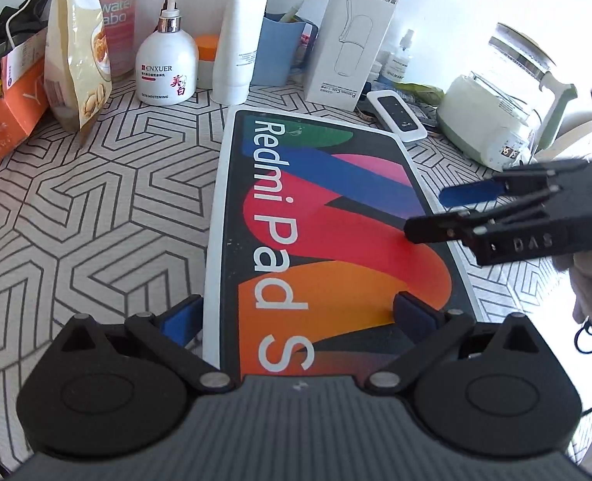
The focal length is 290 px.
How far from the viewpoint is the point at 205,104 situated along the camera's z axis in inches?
11.86

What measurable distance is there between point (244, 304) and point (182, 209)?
0.357ft

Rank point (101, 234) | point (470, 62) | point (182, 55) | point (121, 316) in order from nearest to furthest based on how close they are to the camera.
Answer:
1. point (121, 316)
2. point (101, 234)
3. point (182, 55)
4. point (470, 62)

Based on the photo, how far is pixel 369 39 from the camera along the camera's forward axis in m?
0.28

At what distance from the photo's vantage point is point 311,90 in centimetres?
34.6

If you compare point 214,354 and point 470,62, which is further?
point 470,62

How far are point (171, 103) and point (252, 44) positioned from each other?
11.3 centimetres

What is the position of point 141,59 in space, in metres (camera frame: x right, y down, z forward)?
(-0.168, -0.192, 0.234)

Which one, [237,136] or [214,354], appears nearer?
[214,354]

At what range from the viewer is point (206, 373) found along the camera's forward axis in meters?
0.06

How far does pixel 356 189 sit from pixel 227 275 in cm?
11.2

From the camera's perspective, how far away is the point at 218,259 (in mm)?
143

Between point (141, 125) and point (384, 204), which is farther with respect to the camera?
point (141, 125)

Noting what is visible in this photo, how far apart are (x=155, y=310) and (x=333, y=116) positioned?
1.022 feet

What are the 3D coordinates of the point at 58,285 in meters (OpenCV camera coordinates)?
(-0.158, 0.032, 0.142)

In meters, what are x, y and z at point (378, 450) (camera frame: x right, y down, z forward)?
(0.015, 0.039, 0.041)

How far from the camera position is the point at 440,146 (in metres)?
0.39

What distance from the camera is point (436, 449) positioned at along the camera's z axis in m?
0.04

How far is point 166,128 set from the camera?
25.9 cm

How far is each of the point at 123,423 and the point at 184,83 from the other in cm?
32.5

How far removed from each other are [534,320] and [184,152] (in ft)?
1.32

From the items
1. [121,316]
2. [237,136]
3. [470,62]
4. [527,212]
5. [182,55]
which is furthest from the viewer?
[470,62]

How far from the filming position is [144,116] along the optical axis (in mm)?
263
